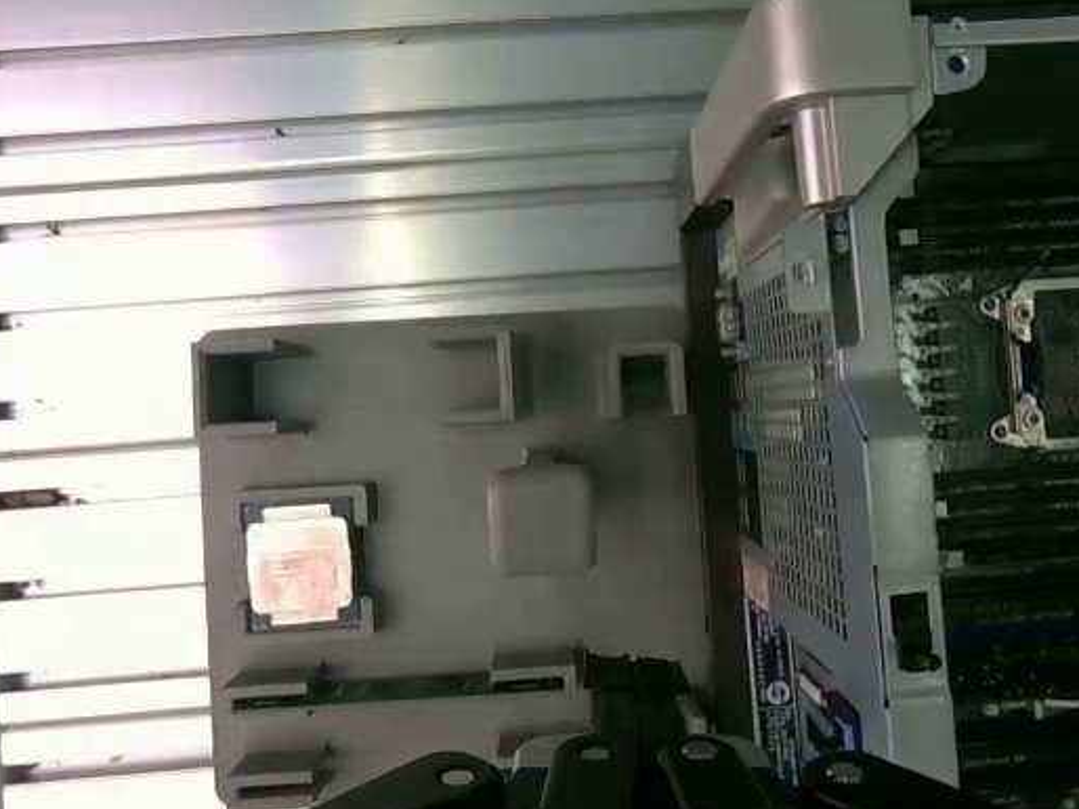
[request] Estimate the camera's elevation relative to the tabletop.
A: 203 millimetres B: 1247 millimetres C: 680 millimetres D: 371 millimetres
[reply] D
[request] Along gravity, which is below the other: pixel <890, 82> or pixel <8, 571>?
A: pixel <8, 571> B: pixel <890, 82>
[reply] A
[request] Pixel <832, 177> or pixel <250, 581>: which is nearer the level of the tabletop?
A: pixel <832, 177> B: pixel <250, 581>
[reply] B
